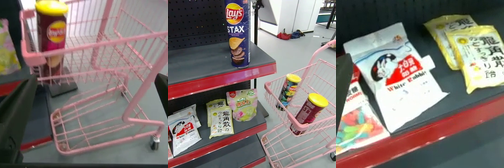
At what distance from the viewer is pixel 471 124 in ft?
1.676

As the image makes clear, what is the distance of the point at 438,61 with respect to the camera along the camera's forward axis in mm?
566

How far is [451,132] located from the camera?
498 mm

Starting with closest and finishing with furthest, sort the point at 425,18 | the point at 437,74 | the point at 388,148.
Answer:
the point at 388,148
the point at 437,74
the point at 425,18

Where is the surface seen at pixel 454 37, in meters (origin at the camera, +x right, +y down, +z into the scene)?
(0.080, -0.108, 0.584)

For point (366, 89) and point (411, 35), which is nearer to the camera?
point (366, 89)

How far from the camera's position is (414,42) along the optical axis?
615mm

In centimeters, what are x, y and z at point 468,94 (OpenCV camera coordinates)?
(9.9, 2.1, 50.4)

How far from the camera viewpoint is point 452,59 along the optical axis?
0.558m

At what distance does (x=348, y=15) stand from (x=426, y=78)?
236 mm

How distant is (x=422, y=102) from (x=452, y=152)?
0.415 meters

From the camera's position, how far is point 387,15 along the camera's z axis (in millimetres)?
604

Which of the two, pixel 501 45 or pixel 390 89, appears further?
pixel 501 45

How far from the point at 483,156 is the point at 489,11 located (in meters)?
0.457

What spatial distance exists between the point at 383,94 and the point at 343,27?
0.213m

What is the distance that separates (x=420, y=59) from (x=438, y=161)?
42.3 centimetres

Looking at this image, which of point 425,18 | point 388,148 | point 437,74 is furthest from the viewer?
point 425,18

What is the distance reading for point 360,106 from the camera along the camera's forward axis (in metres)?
0.460

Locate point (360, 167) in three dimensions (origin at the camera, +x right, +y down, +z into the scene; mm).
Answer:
(-104, 147, 453)

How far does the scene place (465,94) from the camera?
0.504 metres

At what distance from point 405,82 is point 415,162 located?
16.26 inches

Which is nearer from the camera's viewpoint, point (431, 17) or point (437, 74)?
point (437, 74)

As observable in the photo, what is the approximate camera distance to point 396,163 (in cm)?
81.6
